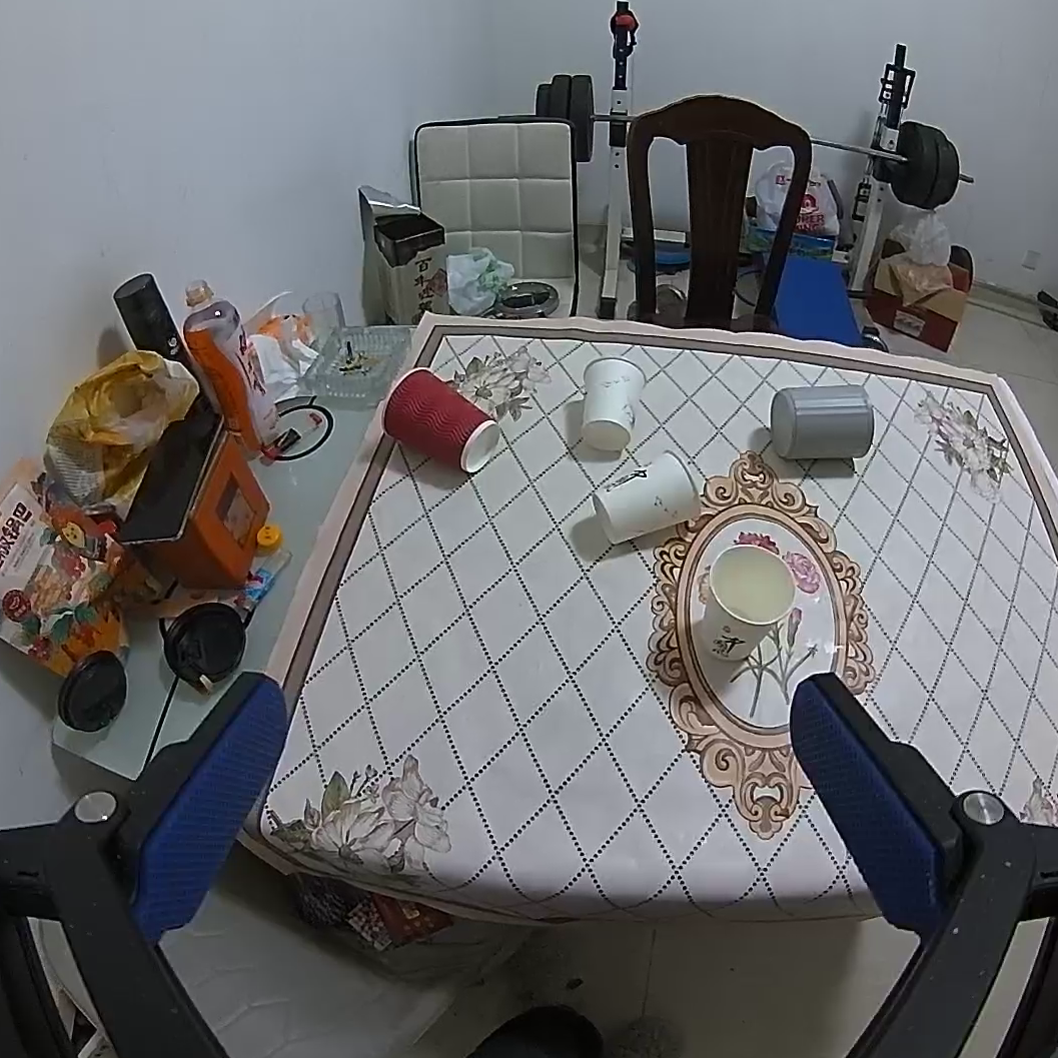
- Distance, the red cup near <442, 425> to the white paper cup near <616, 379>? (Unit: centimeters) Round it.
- 18 cm
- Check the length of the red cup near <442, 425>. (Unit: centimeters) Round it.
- 11 cm
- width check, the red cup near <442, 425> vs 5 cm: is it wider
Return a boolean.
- true
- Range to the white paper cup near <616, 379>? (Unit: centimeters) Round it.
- 60 cm
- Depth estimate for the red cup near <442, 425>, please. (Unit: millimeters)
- 567 mm
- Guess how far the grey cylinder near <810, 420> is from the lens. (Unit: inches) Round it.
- 21 in
